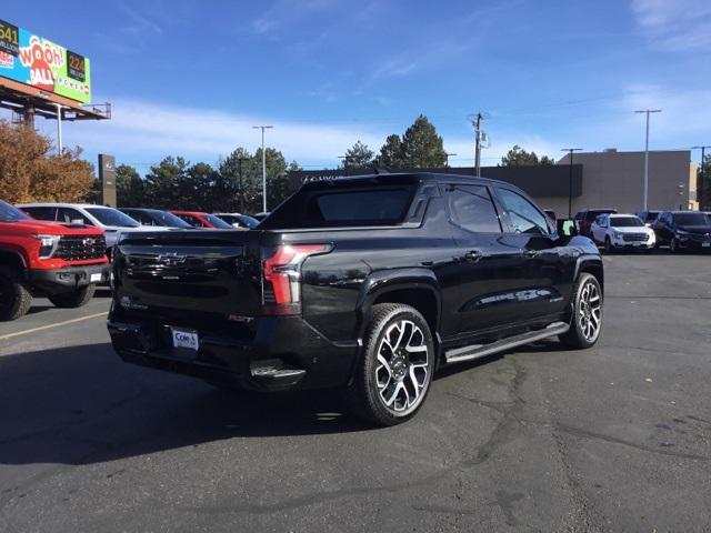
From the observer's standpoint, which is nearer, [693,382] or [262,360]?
[262,360]

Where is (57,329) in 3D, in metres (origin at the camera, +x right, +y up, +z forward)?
(-4.10, -0.86, 8.42)

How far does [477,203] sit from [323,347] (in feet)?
7.94

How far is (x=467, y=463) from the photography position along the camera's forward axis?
386 cm

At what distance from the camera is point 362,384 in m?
4.23

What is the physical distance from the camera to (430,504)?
10.9 ft

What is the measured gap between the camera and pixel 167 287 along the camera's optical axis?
437cm

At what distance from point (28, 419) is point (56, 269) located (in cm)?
478

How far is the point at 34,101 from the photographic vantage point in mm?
41250

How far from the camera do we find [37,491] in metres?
3.52

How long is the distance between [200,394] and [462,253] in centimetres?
259

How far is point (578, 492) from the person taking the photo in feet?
11.4

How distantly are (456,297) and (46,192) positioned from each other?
2910 centimetres

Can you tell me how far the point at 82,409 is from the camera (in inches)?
197

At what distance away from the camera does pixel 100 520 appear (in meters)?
3.18

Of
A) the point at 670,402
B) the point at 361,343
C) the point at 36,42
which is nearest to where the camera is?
the point at 361,343

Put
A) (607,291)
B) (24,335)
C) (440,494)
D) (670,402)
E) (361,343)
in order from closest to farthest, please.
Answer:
(440,494)
(361,343)
(670,402)
(24,335)
(607,291)

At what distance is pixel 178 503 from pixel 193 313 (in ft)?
4.30

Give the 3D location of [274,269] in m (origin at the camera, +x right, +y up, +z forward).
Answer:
(-0.50, -0.02, 3.78)

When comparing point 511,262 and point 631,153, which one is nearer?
point 511,262

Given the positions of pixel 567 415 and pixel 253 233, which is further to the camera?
pixel 567 415

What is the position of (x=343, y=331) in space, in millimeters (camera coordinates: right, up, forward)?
(-78, -435, 4098)

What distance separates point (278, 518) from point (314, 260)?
1.55 metres
